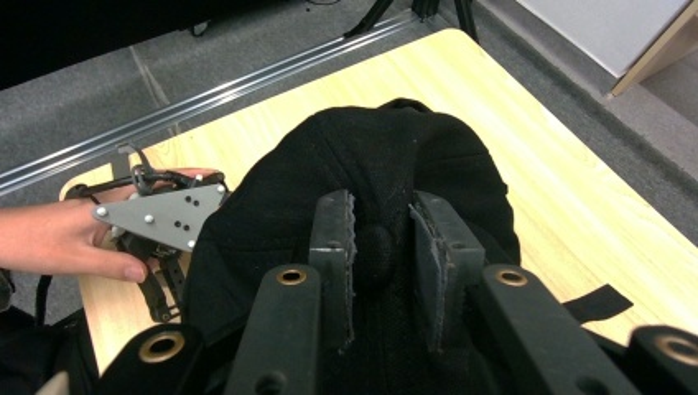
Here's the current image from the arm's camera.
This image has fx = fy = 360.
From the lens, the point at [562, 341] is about 5.3cm away.
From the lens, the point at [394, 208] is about 10.3cm away.
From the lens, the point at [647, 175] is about 115.3cm away.
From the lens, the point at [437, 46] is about 54.3cm away.
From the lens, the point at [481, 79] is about 51.1cm away.
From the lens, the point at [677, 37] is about 111.5cm away.
